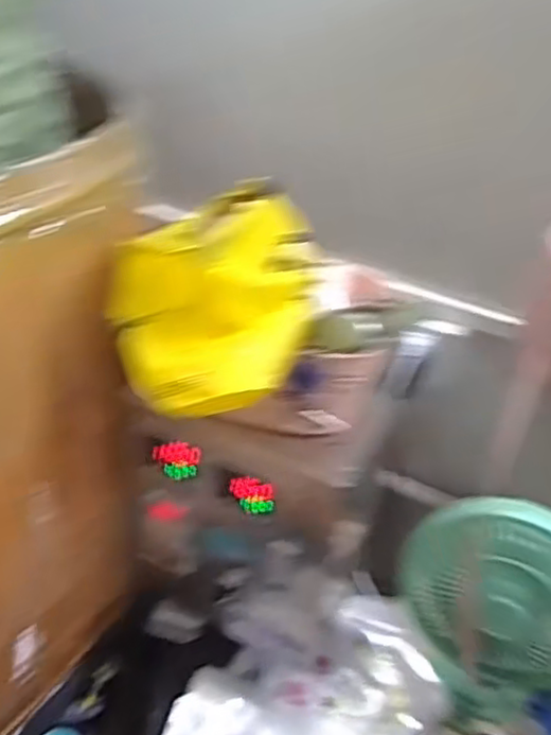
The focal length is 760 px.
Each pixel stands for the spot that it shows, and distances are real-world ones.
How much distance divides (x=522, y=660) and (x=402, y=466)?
31.9cm

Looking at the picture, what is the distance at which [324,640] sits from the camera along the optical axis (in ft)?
3.09

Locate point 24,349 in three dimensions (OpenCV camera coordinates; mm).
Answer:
(-228, -16, 676)

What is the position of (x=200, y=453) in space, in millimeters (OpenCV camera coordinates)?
(-75, 86, 746)

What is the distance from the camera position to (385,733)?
0.89 meters

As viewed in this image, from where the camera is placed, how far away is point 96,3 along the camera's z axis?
6.848ft

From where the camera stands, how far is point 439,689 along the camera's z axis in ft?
3.00

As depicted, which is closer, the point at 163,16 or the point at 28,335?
the point at 28,335

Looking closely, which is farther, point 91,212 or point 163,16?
point 163,16

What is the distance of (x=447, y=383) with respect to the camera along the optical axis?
1052 millimetres

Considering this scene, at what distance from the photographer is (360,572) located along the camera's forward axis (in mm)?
1084

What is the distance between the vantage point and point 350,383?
683mm

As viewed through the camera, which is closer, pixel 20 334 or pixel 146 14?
pixel 20 334

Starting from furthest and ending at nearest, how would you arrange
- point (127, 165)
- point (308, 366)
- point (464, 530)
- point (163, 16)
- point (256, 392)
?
point (163, 16) → point (464, 530) → point (127, 165) → point (308, 366) → point (256, 392)

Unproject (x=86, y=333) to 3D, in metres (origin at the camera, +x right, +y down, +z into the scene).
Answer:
(-0.183, -0.032, 0.719)

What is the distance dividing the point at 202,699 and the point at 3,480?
0.37m

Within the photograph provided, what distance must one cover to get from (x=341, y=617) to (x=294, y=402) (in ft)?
1.31

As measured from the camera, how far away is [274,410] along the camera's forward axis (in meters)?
0.69

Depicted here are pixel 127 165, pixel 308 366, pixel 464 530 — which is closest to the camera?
pixel 308 366

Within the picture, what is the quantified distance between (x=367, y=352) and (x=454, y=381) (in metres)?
0.42

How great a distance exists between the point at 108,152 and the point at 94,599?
1.630 ft

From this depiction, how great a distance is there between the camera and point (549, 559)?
762 mm

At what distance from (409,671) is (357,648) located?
0.07 m
